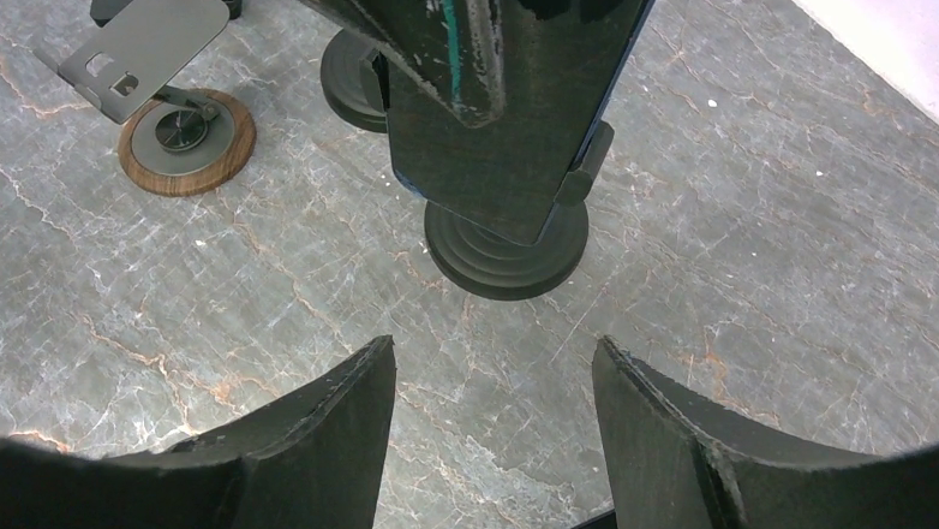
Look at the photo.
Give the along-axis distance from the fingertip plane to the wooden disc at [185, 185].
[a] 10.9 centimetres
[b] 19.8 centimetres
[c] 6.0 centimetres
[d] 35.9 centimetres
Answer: [b]
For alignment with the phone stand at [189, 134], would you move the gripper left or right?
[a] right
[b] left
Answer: [b]
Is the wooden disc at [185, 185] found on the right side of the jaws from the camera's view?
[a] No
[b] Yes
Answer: [a]
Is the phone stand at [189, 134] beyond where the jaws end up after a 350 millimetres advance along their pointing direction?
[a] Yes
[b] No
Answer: [b]
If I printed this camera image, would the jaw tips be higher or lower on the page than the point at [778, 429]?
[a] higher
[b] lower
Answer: [a]
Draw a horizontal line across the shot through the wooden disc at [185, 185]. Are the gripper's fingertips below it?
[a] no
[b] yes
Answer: [b]
